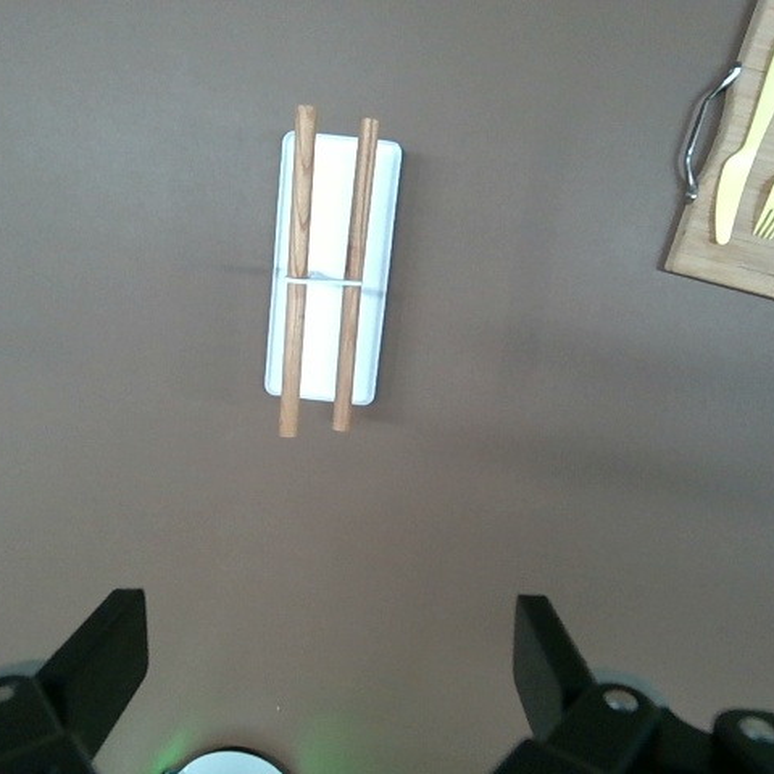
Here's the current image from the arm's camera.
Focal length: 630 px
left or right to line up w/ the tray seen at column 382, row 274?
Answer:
right
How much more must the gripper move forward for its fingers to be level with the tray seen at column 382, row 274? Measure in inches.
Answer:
16.8
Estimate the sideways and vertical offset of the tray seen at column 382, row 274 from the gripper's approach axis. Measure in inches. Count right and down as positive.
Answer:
0.8, -5.3
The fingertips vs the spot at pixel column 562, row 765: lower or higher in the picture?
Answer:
higher
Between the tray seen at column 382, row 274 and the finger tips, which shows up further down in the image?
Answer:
the finger tips
